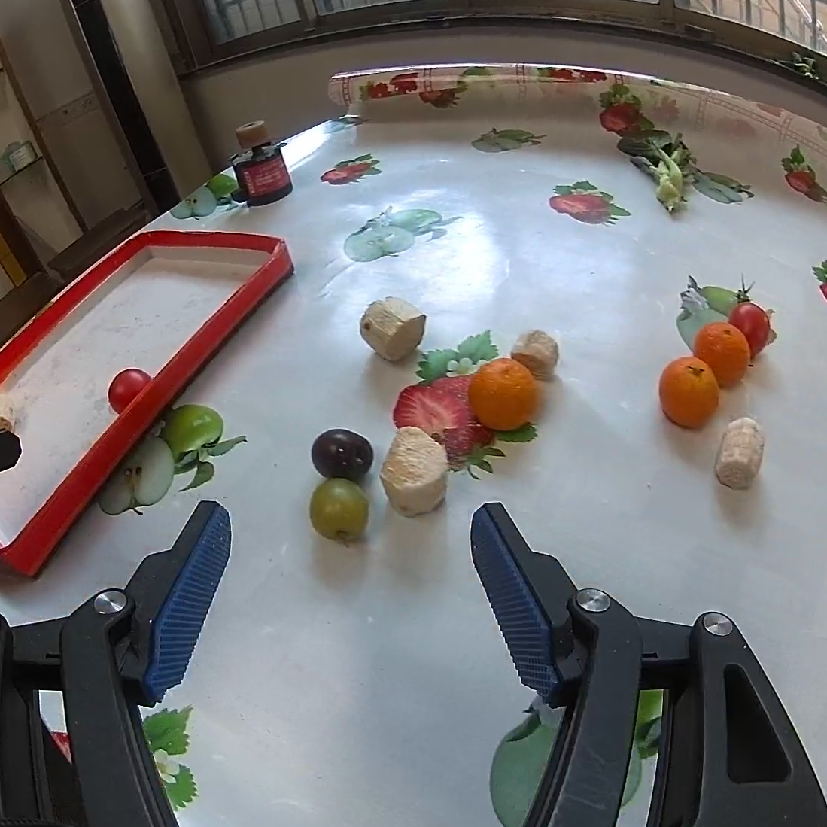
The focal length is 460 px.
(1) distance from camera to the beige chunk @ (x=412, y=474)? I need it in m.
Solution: Somewhere near 0.183 m.
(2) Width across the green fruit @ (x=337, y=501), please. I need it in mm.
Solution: Somewhere near 25 mm.
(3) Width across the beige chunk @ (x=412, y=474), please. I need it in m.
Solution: Something like 0.028 m.
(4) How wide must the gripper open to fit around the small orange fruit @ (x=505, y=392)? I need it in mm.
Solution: That'd be about 33 mm.
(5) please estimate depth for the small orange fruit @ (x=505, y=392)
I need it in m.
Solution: It's roughly 0.206 m from the lens.
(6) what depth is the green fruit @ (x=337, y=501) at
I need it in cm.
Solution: 19.0 cm or so.
